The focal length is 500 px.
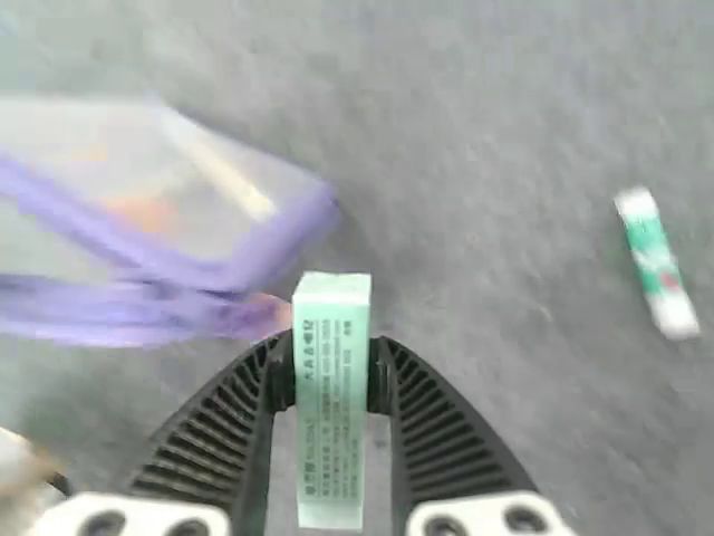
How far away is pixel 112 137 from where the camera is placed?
12.60 inches

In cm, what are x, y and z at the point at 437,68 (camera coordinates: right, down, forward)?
(4.6, -13.1, 33.1)

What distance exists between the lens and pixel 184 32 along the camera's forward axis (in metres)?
0.332

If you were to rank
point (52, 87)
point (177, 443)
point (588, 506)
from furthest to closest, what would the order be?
point (52, 87), point (588, 506), point (177, 443)

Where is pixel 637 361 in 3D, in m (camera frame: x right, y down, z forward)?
(0.161, 0.055, 0.301)

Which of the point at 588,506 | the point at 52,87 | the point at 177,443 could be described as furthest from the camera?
the point at 52,87

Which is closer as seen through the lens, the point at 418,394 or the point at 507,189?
the point at 418,394

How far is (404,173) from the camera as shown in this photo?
320mm

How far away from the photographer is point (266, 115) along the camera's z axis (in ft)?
1.064

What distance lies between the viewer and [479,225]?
0.315 m

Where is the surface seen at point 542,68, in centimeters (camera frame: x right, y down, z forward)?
(11.5, -13.2, 33.3)

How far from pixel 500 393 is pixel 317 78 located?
228mm

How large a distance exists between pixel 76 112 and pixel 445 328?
10.65 inches

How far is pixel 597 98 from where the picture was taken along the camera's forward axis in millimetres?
330

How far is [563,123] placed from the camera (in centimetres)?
32.7

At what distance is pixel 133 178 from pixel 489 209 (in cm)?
22.4

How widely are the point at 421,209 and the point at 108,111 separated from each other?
0.209m

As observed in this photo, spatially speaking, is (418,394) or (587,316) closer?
(418,394)

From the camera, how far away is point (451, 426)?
0.097 metres

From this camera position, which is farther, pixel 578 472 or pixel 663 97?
pixel 663 97

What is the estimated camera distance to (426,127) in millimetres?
325

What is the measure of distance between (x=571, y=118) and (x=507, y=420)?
0.195 m
